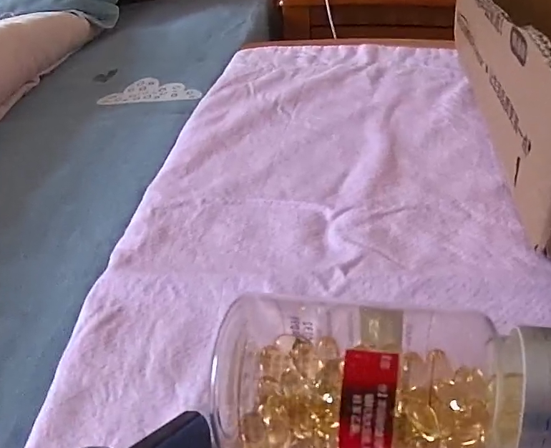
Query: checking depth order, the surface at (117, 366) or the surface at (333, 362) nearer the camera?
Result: surface at (333, 362)
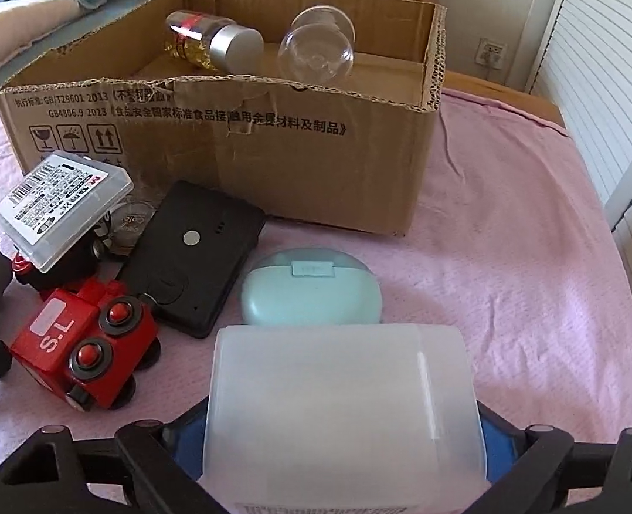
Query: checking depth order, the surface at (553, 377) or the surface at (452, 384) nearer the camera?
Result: surface at (452, 384)
